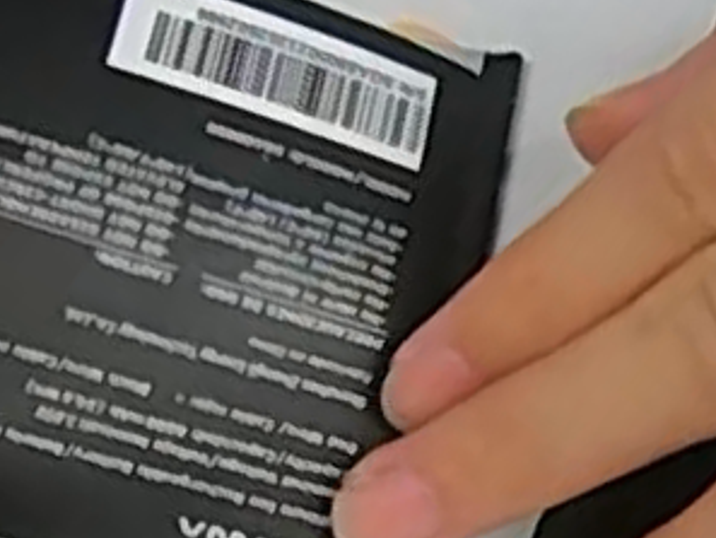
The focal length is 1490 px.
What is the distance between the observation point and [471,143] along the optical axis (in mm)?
204

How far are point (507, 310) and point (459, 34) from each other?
59 mm

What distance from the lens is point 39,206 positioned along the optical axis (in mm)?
179

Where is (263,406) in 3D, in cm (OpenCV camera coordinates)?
(-1.2, 1.7, 18.3)

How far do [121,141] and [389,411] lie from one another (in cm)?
4.7

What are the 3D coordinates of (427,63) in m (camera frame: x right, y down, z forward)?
(0.009, -0.028, 0.205)

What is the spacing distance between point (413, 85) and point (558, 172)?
23mm

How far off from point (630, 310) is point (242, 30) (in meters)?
0.066

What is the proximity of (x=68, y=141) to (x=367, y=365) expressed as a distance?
0.046 m

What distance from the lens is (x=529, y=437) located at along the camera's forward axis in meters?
0.164

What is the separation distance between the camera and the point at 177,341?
7.16 inches

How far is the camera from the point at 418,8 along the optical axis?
0.718 feet

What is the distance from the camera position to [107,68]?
0.187 m

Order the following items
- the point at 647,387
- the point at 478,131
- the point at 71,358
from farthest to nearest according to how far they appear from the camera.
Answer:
the point at 478,131 → the point at 71,358 → the point at 647,387

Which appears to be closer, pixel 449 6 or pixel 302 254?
pixel 302 254

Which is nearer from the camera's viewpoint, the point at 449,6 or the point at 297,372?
the point at 297,372

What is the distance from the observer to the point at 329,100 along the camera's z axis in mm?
196

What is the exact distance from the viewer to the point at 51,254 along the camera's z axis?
17.9 centimetres

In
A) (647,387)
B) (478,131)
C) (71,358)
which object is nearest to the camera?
(647,387)

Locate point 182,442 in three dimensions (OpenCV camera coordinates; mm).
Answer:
(-21, 21, 179)

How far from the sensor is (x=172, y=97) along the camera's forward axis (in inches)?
7.42

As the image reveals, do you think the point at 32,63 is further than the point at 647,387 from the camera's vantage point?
Yes

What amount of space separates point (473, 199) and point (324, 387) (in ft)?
0.114
